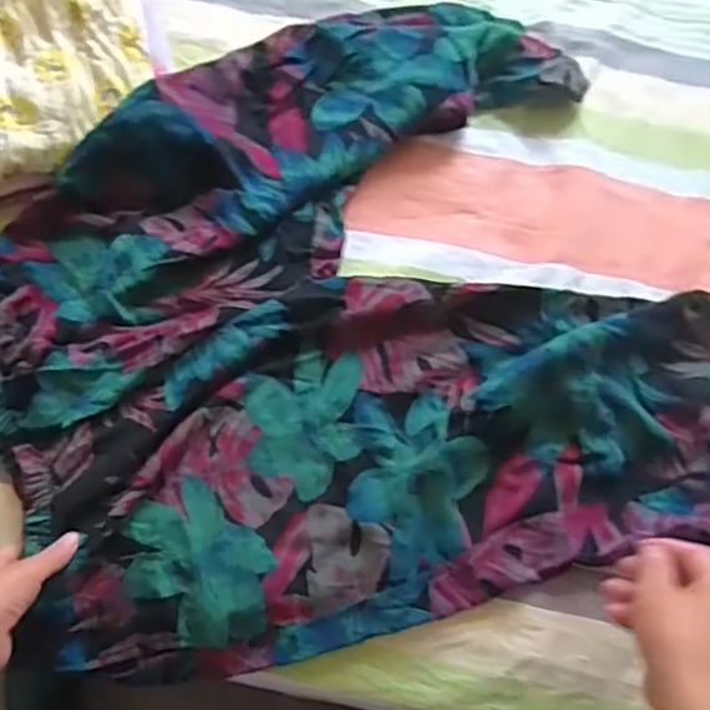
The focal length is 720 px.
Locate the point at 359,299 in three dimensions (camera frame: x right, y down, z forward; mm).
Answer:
(-4, -44, 687)

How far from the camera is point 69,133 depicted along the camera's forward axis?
0.686m

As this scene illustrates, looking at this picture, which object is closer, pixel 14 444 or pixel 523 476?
pixel 14 444

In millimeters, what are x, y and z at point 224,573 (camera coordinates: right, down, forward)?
(-113, 189, 586)

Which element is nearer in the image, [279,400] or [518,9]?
[279,400]

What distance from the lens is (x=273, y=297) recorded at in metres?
0.694

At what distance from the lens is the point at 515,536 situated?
637 mm

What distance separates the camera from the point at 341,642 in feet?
1.933

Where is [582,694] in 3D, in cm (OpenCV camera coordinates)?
(17.9, 28.2, 60.4)

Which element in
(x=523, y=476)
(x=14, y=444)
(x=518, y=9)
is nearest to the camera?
(x=14, y=444)

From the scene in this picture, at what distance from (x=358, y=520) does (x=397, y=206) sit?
331 millimetres

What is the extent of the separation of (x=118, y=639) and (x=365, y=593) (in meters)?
0.213

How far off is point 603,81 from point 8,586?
2.558 feet

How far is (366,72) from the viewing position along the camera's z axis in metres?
0.821

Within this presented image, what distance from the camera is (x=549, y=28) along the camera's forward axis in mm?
879

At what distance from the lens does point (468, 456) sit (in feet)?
2.167

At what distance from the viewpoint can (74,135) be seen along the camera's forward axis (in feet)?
2.249

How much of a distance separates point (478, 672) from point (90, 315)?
0.465 meters

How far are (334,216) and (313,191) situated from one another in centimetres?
3.3

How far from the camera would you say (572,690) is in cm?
60.4

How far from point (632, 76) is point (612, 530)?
1.622 feet

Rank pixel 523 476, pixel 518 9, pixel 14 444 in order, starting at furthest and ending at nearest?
pixel 518 9 → pixel 523 476 → pixel 14 444
